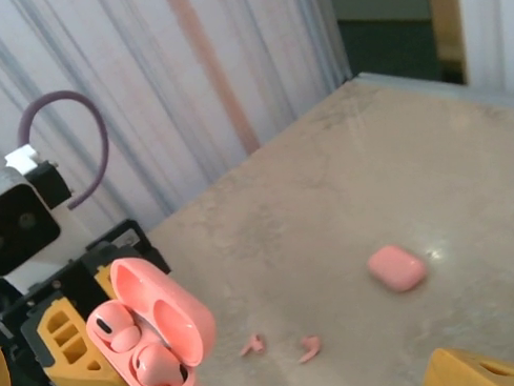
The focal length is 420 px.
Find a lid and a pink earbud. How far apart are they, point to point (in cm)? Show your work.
Lid: pixel (185, 323), depth ≈ 16.0 cm
Pink earbud: pixel (120, 330), depth ≈ 17.4 cm
Gap across the image ≈ 2.9 cm
Depth gap = 17.4 - 16.0 = 1.4 cm
Total distance = sqrt(gap across the image^2 + depth gap^2) = sqrt(2.9^2 + 1.4^2) = 3.2 cm
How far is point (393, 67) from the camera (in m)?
2.462
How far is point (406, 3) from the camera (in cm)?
269.3
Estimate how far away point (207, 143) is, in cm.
85.5
